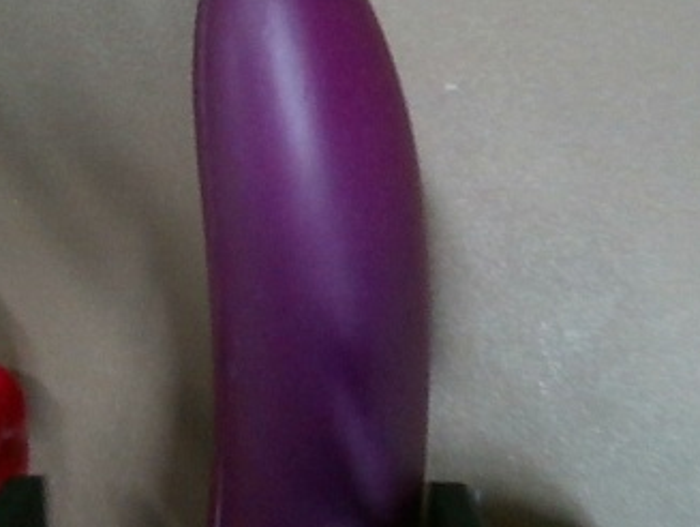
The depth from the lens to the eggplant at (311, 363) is 13.3cm.
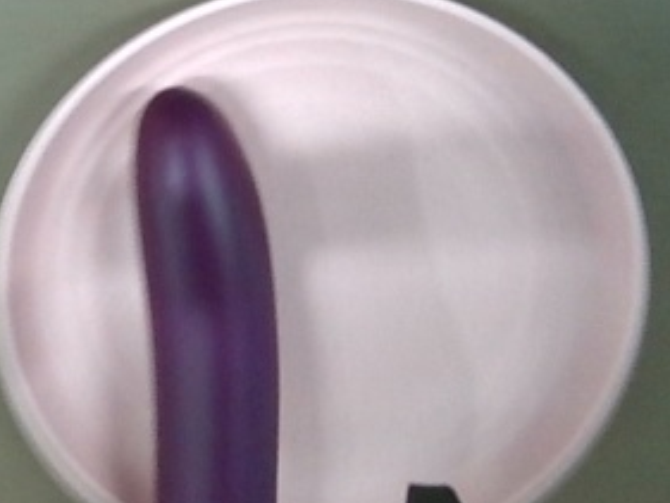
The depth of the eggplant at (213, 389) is 25.5cm.
